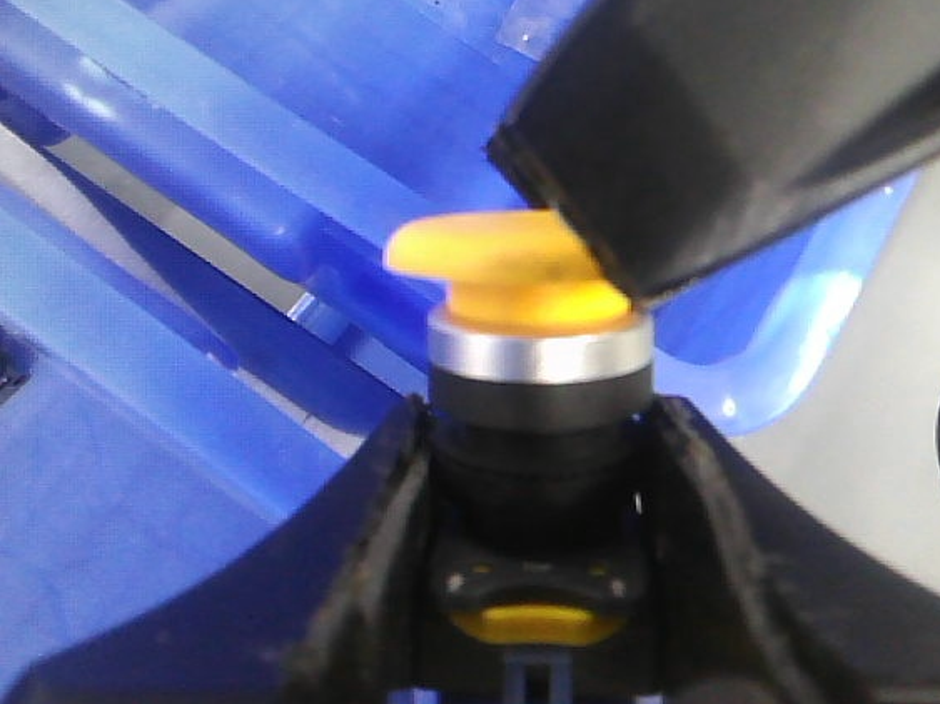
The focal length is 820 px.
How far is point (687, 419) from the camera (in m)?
0.105
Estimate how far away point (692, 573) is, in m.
0.087
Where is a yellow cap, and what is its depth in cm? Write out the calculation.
Position in the image: (520, 271)
Edge pixels: (507, 212), (507, 332)
Apparent size = 332 − 212 = 120 px
Real size ≈ 1.5 cm
Depth = focal length × real size / apparent size = 820 × 1.5 / 120 = 10.2 cm
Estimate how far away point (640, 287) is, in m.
0.094
